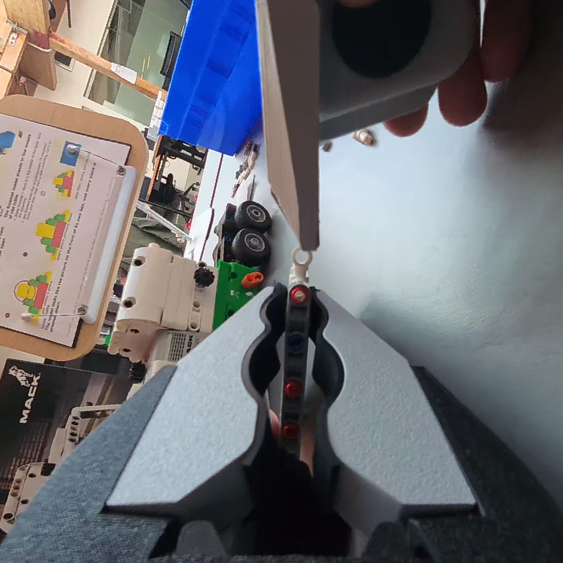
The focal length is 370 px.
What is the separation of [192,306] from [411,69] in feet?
0.591

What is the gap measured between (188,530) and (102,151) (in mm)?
576

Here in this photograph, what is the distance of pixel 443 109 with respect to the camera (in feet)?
0.469

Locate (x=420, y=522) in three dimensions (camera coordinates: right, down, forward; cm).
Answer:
(2.3, 4.1, 5.5)

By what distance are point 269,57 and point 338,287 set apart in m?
0.117

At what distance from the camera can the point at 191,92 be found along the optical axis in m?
0.455

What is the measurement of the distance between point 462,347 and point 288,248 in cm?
17.8

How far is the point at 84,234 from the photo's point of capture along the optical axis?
521mm

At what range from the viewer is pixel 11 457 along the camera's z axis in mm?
385

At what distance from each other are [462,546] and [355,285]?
13.9cm

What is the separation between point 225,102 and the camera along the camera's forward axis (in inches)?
18.38

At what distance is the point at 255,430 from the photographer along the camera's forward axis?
74 millimetres

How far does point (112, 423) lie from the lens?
0.077 m

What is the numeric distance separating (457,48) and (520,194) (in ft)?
0.151

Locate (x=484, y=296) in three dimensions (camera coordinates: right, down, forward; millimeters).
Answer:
(66, 6, 117)

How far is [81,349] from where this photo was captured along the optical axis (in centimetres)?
49.7

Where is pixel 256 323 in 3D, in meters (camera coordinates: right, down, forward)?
(-0.007, 0.014, 0.111)

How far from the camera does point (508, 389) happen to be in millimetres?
98
